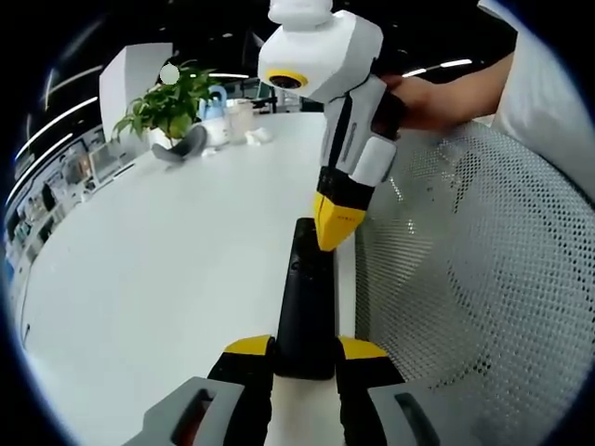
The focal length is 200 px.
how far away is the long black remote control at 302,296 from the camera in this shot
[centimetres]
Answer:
13.7 centimetres
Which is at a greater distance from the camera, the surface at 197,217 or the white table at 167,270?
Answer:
the surface at 197,217
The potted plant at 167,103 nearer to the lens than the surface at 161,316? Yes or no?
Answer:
no
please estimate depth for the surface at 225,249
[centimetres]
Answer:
19.0 centimetres
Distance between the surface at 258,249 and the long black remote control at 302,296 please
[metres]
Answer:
0.076 metres
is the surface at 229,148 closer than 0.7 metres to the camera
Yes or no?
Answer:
yes
